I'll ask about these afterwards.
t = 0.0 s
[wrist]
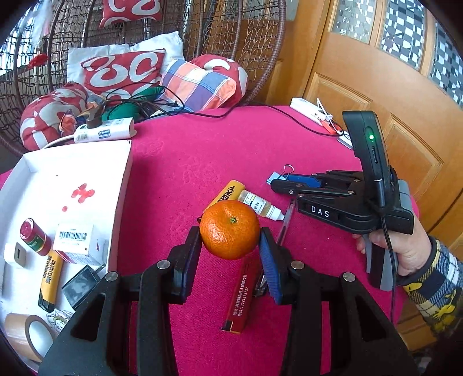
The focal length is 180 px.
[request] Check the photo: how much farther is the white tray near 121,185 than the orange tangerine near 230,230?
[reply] 68 mm
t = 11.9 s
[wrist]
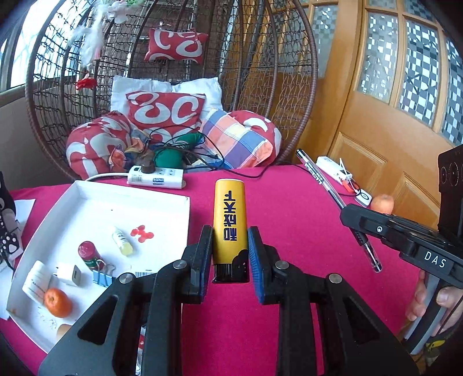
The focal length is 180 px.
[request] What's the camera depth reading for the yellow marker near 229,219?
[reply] 120 mm
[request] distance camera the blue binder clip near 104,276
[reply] 171 mm
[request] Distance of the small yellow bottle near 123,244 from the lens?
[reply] 218 mm
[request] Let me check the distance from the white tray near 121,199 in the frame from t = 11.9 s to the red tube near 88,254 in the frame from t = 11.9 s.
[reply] 149 mm
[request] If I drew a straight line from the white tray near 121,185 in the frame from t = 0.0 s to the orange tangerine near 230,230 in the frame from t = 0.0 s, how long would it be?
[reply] 141 mm
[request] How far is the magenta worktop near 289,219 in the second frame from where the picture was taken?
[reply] 372 mm
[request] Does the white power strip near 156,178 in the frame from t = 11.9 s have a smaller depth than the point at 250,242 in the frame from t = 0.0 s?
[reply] No
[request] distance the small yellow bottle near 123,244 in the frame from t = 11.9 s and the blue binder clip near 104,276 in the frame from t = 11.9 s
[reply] 58 mm
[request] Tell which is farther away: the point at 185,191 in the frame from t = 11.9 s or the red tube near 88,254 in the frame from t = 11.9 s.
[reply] The point at 185,191 in the frame from t = 11.9 s
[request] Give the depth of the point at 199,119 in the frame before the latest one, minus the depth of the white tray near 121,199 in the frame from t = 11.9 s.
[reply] 84 mm
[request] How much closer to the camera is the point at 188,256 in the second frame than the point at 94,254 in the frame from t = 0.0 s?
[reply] 34 mm
